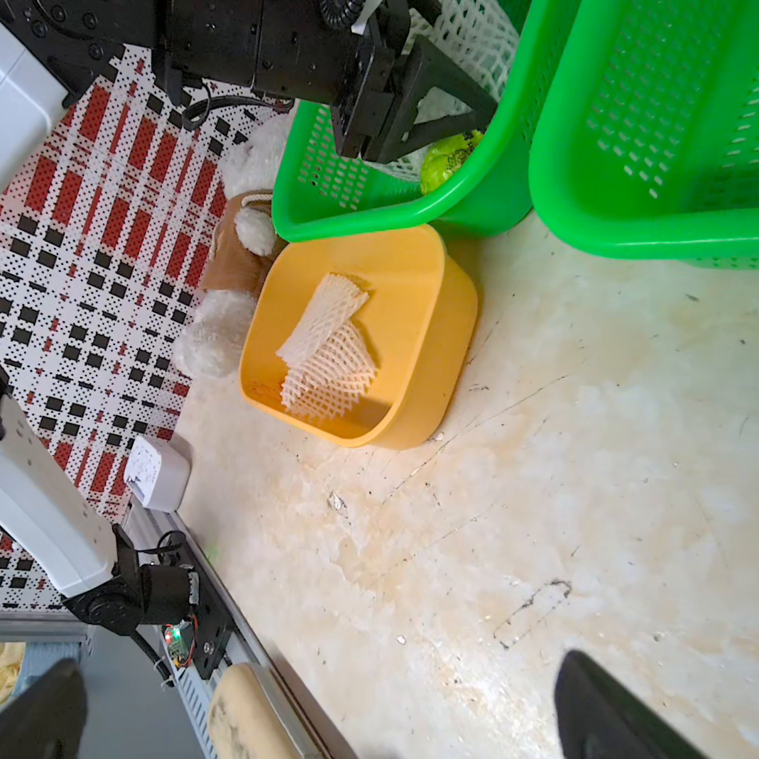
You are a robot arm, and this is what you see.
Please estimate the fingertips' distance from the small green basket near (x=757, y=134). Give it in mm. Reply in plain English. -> The small green basket near (x=757, y=134) sits 344 mm from the gripper's fingertips.
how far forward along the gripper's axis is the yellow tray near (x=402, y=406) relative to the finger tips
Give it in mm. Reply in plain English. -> Ignoring sideways offset, the yellow tray near (x=402, y=406) is ahead of the fingertips along the gripper's pointing direction by 230 mm.
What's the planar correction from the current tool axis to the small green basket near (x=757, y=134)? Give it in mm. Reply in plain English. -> The sideways and vertical offset from the gripper's axis to the small green basket near (x=757, y=134) is 236 mm right and 101 mm up.
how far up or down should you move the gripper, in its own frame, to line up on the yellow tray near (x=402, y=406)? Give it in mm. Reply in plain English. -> In the tool frame, the vertical correction needed to align with the yellow tray near (x=402, y=406) is 49 mm down.
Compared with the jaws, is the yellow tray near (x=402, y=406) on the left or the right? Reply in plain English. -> The yellow tray near (x=402, y=406) lies to the gripper's right.
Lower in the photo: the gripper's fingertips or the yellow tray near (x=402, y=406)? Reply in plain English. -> In the photo, the gripper's fingertips appear lower than the yellow tray near (x=402, y=406).
